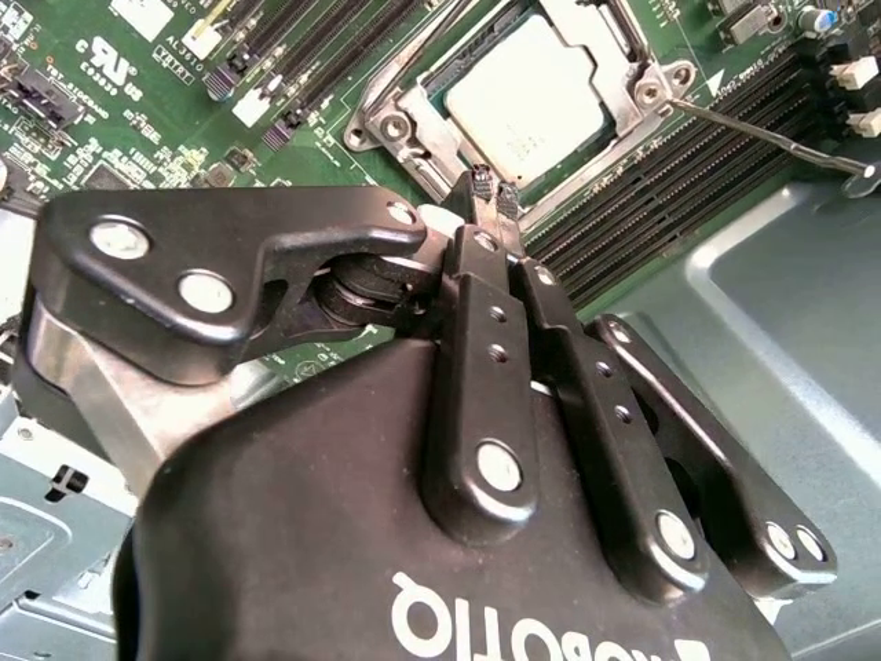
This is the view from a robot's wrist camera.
> depth of the cpu
Give it in inches. A rough figure will do.
It's roughly 7 inches from the lens.
> Tell me the distance from the viewpoint to the motherboard. Give it in inches. A rough figure will do.
7 inches, roughly.
> Width of the cpu greater than 4 inches? True or false?
false
